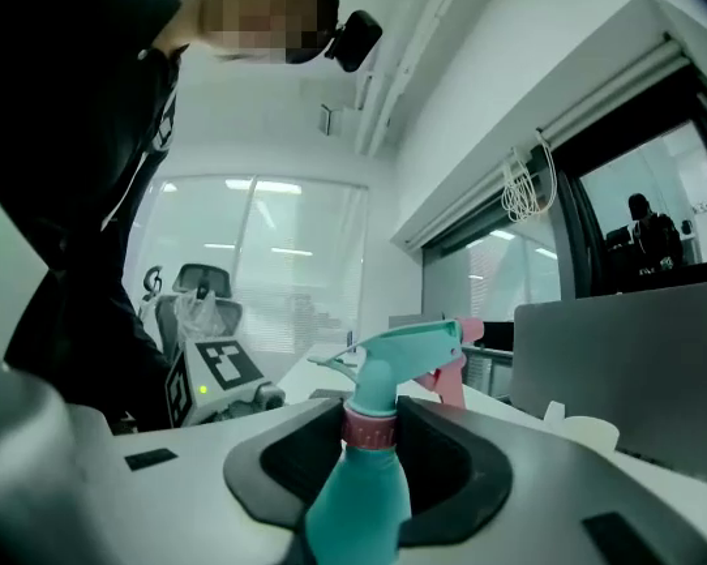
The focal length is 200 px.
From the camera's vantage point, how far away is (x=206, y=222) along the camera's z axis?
1685 millimetres

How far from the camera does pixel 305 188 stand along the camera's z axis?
1847 millimetres

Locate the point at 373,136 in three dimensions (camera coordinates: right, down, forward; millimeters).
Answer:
(175, -1455, 1746)

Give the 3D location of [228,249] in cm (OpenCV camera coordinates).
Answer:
(-113.4, -31.2, 166.7)

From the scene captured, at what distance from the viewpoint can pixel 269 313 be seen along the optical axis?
64.04 inches

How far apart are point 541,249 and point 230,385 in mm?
1292

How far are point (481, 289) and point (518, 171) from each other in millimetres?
811

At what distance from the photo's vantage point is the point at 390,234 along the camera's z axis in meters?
1.862

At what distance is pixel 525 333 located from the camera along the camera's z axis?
1.084ft

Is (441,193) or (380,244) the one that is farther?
(380,244)

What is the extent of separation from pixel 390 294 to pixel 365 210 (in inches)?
33.13

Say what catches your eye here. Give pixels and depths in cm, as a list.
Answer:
- pink collar (369, 427): 8.3 cm

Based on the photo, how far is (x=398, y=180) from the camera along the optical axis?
183.0 centimetres

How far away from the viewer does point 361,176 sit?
1.928 m

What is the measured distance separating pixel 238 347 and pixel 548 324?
50.7 centimetres

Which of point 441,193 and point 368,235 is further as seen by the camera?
point 368,235

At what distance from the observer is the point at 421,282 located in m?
1.822
